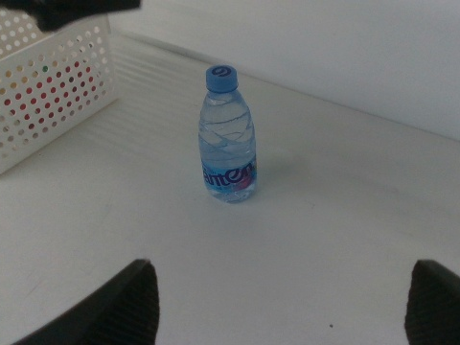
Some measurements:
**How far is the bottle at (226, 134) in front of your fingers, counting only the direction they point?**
34.3 centimetres

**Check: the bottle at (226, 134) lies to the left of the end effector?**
yep

